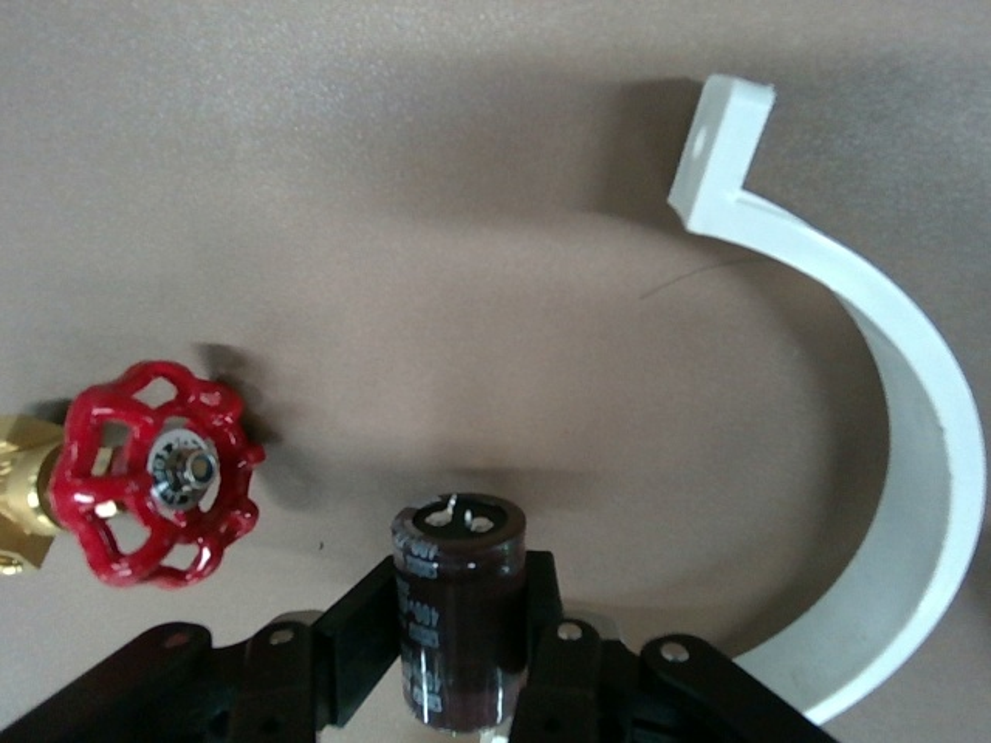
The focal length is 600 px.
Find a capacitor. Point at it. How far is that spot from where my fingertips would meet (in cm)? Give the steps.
Where the fingertips would meet: pixel (462, 604), depth ≈ 16.4 cm
Capacitor: pixel (459, 596), depth ≈ 12.3 cm
Forward = object depth - fingertip depth = 12.3 - 16.4 = -4.1 cm
Right of the fingertips ≈ 0.2 cm
Down from the fingertips ≈ -1.7 cm
Straight-line distance = √(forward² + right² + down²) = √((-4.1)² + 0.2² + (-1.7)²) = 4.4 cm
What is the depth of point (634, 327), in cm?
14.0
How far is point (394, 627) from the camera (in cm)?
14.6
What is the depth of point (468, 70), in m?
0.121
